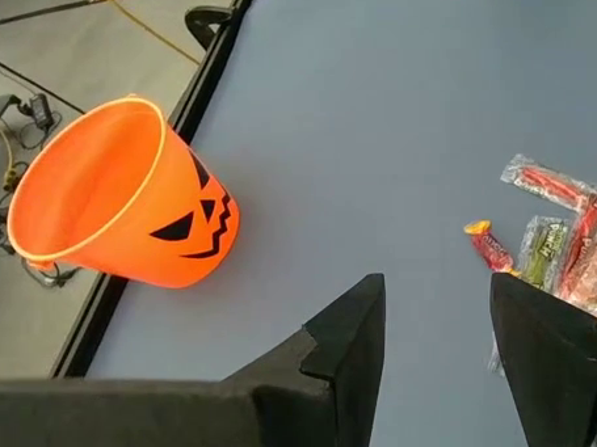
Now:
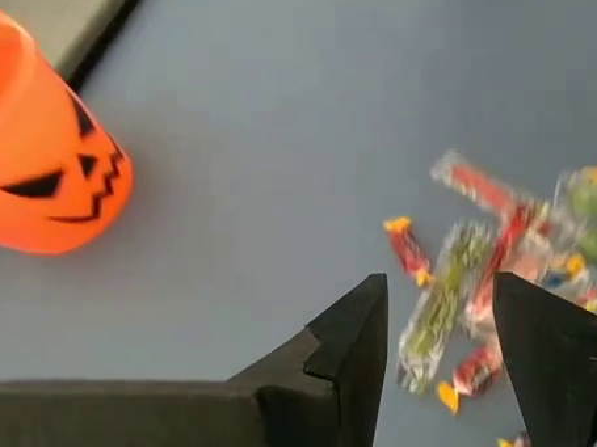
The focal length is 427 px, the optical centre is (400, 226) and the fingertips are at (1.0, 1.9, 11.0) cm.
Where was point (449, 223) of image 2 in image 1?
[526, 221]
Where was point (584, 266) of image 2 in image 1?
out of view
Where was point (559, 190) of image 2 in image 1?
out of view
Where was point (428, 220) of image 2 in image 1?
[506, 220]
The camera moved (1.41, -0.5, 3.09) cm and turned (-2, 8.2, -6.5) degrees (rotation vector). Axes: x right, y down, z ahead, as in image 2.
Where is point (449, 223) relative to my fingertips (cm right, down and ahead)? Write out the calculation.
Same point in image 1: (526, 221)
Lens distortion: small
Without the rotation = (526, 221) rotated by (2, -8.2, 6.5) degrees = (463, 217)
Parallax in x = 463 - 449 = 14 px
Pixels from centre = 463 - 400 = 63 px
Depth = (focal length * move right - pixels from centre * move ahead) / parallax = (427 * 1.41 - 63 * 3.09) / 14 = (602.07 - 194.67) / 14 = 407.4 / 14 = 29.1 cm
Right of the camera = (x - centre x) * depth / focal length = (449 - 400) * 29.1 / 427 = 3.3 cm
Down from the camera = (y - centre y) * depth / focal length = (223 - 226) * 29.1 / 427 = -0.2 cm
From the fingertips = (right, down, depth) - fingertips = (3.3, -0.2, 29.1) - (1.0, 1.9, 11.0) = (2.3, -2.1, 18.1) cm
Would closing now pinch that exact spot? no
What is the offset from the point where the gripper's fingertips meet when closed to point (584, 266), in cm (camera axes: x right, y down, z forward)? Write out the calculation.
Same point in image 1: out of view, so can't triangulate
Depth ≈ 26.8 cm
Right of the camera = (x - centre x) * depth / focal length = (584 - 400) * 26.8 / 427 = 11.5 cm
Down from the camera = (y - centre y) * depth / focal length = (266 - 226) * 26.8 / 427 = 2.5 cm
From the fingertips = (right, down, depth) - fingertips = (11.5, 2.5, 26.8) - (1.0, 1.9, 11.0) = (10.5, 0.6, 15.8) cm
Would closing now pinch that exact spot? no
